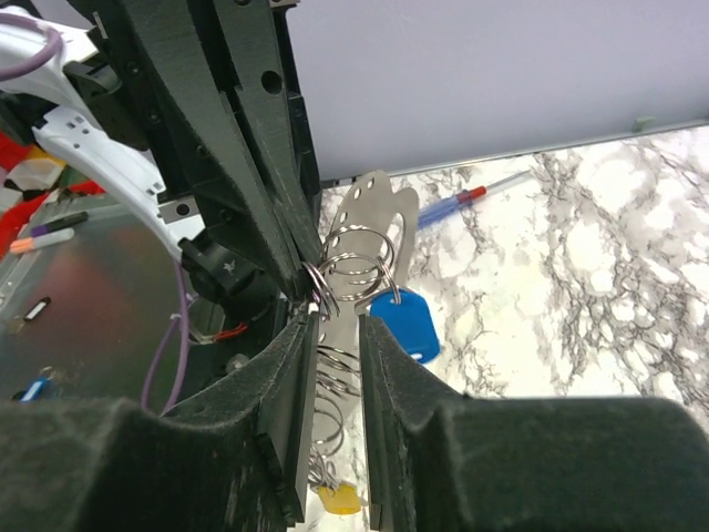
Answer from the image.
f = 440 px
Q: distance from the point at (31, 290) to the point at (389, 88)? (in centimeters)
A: ~67.7 centimeters
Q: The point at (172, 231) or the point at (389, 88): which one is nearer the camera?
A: The point at (172, 231) is nearer the lens.
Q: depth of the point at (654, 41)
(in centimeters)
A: Roughly 58.7 centimeters from the viewpoint.
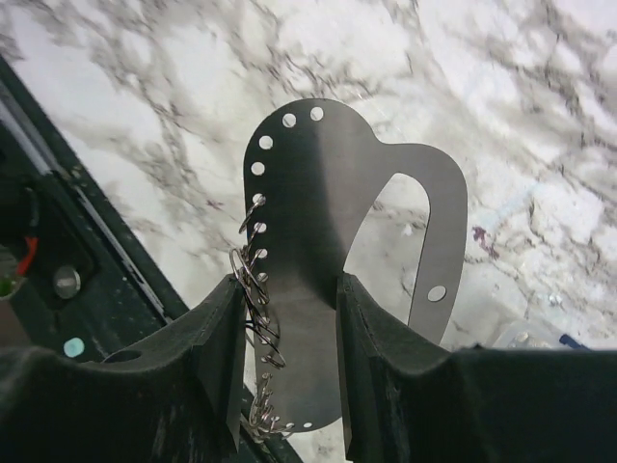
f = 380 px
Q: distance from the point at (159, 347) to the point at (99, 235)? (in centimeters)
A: ~31.1 centimeters
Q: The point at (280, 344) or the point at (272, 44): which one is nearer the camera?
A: The point at (280, 344) is nearer the lens.
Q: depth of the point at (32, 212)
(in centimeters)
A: Roughly 34.6 centimeters from the viewpoint.
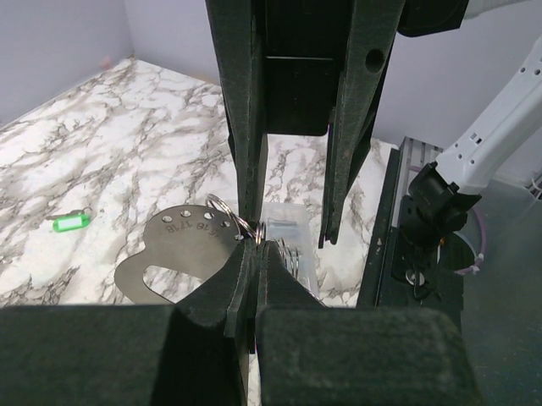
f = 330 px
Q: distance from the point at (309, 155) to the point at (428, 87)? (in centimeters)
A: ~28.7 centimeters
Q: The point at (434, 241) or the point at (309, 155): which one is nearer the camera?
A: The point at (434, 241) is nearer the lens.
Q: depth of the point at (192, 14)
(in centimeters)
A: Roughly 76.5 centimeters from the viewpoint.
